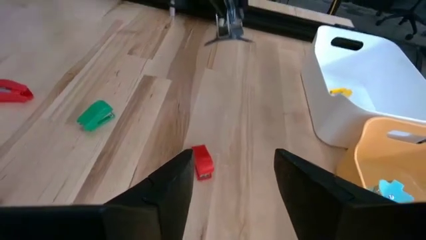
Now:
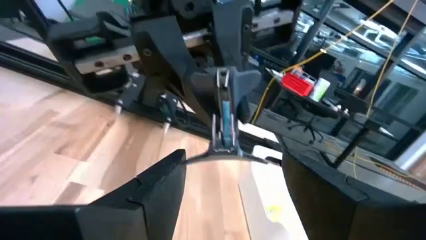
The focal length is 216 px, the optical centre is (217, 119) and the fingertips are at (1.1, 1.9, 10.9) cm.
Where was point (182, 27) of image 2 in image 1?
out of view
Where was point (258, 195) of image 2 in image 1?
[321, 75]
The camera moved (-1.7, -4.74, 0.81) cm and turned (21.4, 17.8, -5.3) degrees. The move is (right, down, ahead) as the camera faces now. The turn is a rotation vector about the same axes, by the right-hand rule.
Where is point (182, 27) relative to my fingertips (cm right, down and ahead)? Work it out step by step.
In image 1: out of view, so can't triangulate
Estimated depth ≈ 15.6 cm
Right of the camera = (x − centre x) × depth / focal length = (182 − 217) × 15.6 / 216 = -2.5 cm
Down from the camera = (y − centre y) × depth / focal length = (27 − 119) × 15.6 / 216 = -6.6 cm
Offset = (right, down, depth) − fingertips = (-2.5, -6.6, 15.6) − (1.1, 1.9, 10.9) = (-3.6, -8.5, 4.7) cm
If I closed now, would that point be between the fingertips? no
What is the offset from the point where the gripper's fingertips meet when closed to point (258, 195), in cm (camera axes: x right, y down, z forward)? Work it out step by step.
In image 1: (321, 75)
Lens distortion: small
Corrected for the turn = (321, 75) rotated by (-21.4, -17.8, 5.3) degrees = (246, 163)
Shift in y = 163 − 195 = -32 px
Pixels from centre = 163 − 119 = 44 px
Depth = (focal length × move down − pixels from centre × move ahead) / shift = (216 × (-4.74) − 44 × 0.81) / (-32) = (-1023.84 − 35.64) / (-32) = -1059.48 / (-32) = 33.1 cm
Right of the camera = (x − centre x) × depth / focal length = (258 − 217) × 33.1 / 216 = 6.3 cm
Down from the camera = (y − centre y) × depth / focal length = (195 − 119) × 33.1 / 216 = 11.6 cm
Offset = (right, down, depth) − fingertips = (6.3, 11.6, 33.1) − (1.1, 1.9, 10.9) = (5.2, 9.7, 22.2) cm
If I closed now, would that point be between the fingertips? no
